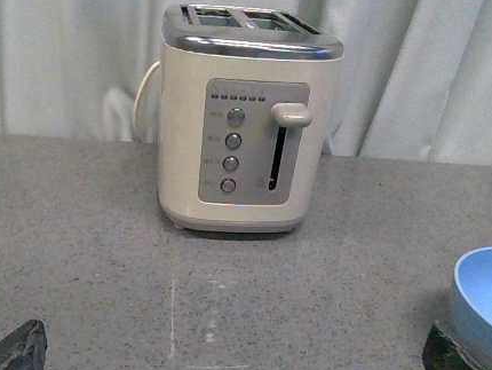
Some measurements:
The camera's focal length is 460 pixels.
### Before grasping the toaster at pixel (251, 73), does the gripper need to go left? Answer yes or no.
No

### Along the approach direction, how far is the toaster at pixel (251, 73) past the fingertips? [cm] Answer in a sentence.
It's 31.7 cm.

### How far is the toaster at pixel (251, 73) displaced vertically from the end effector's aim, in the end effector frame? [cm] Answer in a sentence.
Moving 0.8 cm up aligns it.

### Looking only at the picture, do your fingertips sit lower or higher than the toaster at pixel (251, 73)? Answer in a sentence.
In the picture, the fingertips appear lower than the toaster at pixel (251, 73).

